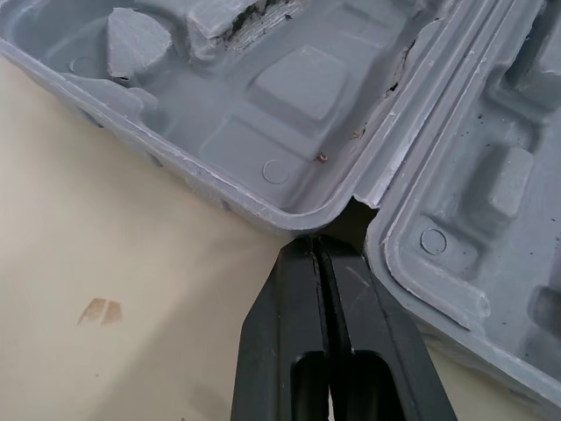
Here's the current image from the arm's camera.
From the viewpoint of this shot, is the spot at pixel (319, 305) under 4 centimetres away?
no
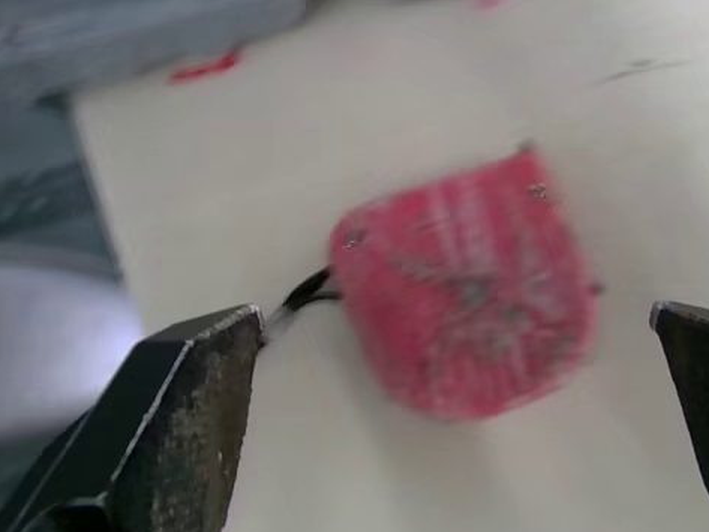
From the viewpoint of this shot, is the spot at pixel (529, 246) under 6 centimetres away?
no
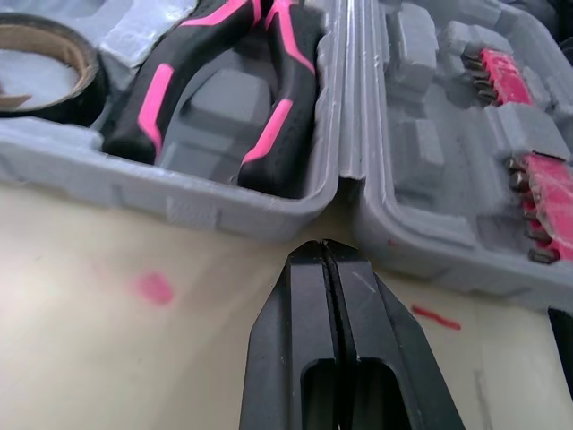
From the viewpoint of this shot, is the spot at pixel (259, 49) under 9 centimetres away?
no
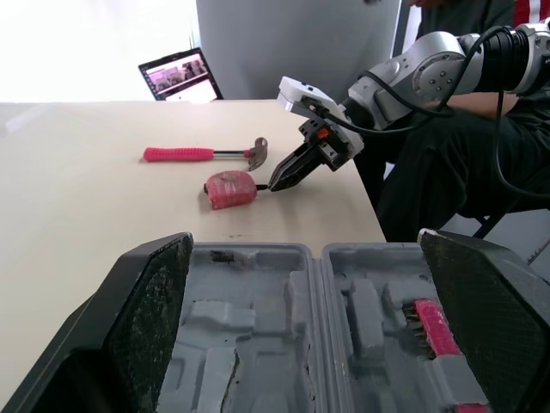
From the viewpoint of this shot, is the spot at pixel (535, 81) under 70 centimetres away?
yes
